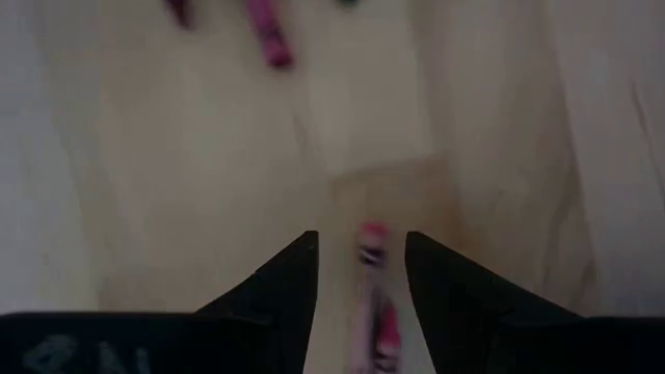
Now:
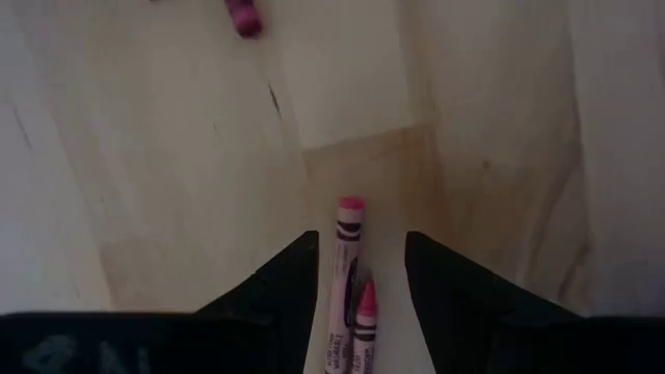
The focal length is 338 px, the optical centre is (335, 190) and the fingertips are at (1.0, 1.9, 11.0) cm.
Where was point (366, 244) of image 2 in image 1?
[387, 270]
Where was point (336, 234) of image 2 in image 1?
[359, 257]
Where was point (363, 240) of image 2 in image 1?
[386, 267]
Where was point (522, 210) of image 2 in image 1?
[531, 234]
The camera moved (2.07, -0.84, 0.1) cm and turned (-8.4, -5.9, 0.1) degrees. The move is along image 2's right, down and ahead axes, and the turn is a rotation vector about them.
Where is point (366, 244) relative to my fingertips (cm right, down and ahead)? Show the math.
Same point in image 1: (387, 270)
Lens distortion: small
With the camera's turn undone = (387, 270) rotated by (8.4, 5.9, -0.1) degrees = (422, 220)
Shift in x = 422 − 366 = 56 px
Pixels from centre = 422 − 335 = 87 px
Depth = (focal length × move right − pixels from centre × move ahead) ÷ shift = (338 × 2.07 − 87 × 0.1) ÷ 56 = (699.66 − 8.7) ÷ 56 = 690.96 ÷ 56 = 12.3 cm
Right of the camera = (x − centre x) × depth ÷ focal length = (366 − 335) × 12.3 ÷ 338 = 1.1 cm
Down from the camera = (y − centre y) × depth ÷ focal length = (244 − 190) × 12.3 ÷ 338 = 2.0 cm
Offset = (right, down, depth) − fingertips = (1.1, 2.0, 12.3) − (1.0, 1.9, 11.0) = (0.1, 0.1, 1.3) cm
Would closing now pinch that exact spot? maybe
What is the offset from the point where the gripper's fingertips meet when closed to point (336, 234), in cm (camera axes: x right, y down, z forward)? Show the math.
Same point in image 1: (359, 257)
Lens distortion: small
With the camera's turn undone = (359, 257) rotated by (8.4, 5.9, -0.1) degrees = (394, 207)
Shift in x = 394 − 336 = 58 px
Pixels from centre = 394 − 335 = 59 px
Depth = (focal length × move right − pixels from centre × move ahead) ÷ shift = (338 × 2.07 − 59 × 0.1) ÷ 58 = (699.66 − 5.9) ÷ 58 = 693.76 ÷ 58 = 12.0 cm
Right of the camera = (x − centre x) × depth ÷ focal length = (336 − 335) × 12.0 ÷ 338 = 0.0 cm
Down from the camera = (y − centre y) × depth ÷ focal length = (234 − 190) × 12.0 ÷ 338 = 1.6 cm
Offset = (right, down, depth) − fingertips = (0.0, 1.6, 12.0) − (1.0, 1.9, 11.0) = (-1.0, -0.3, 1.0) cm
Would closing now pinch that exact spot? maybe
